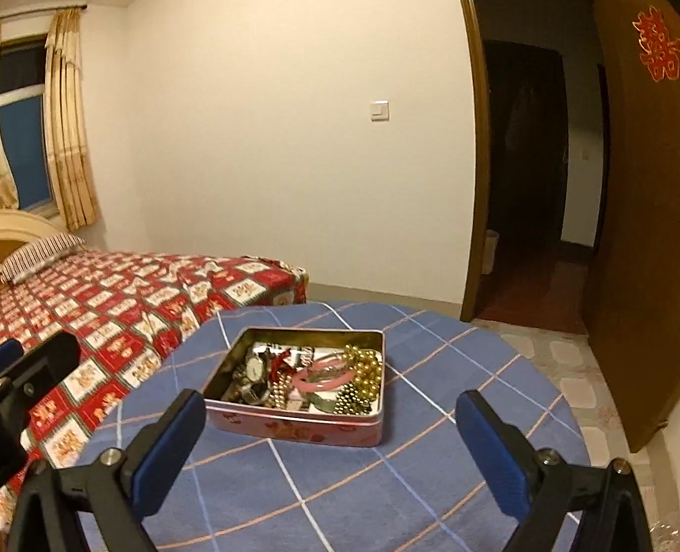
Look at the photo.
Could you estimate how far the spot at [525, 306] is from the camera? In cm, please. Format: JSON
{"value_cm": 168.1}
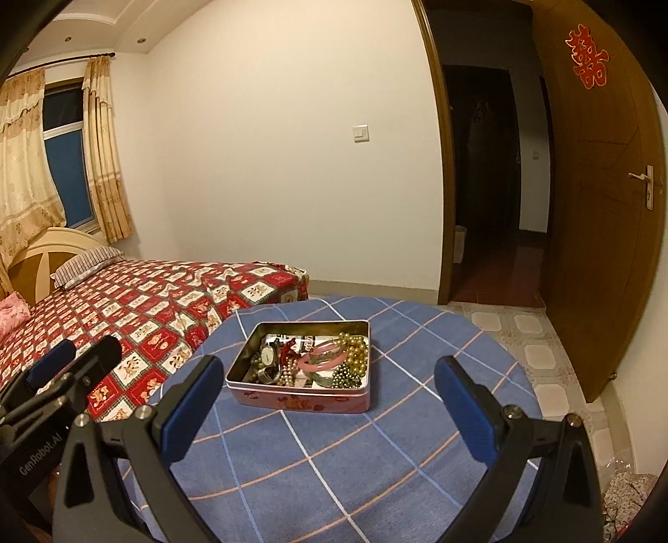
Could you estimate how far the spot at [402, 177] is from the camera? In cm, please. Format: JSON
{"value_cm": 128.5}
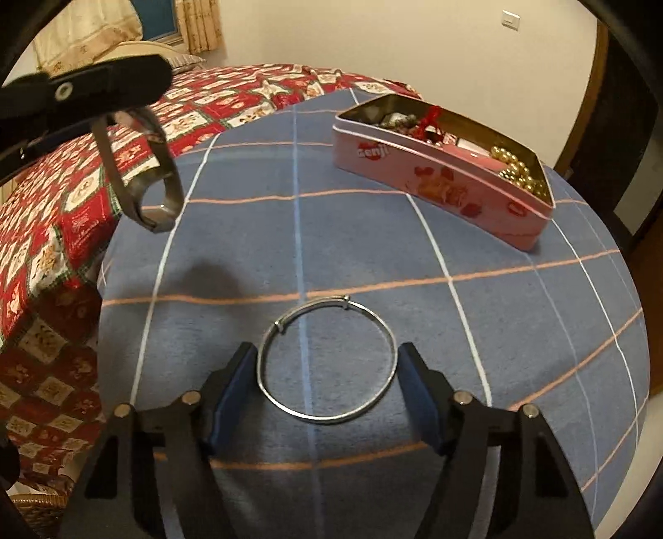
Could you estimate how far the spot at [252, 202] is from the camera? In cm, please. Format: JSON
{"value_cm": 18.2}
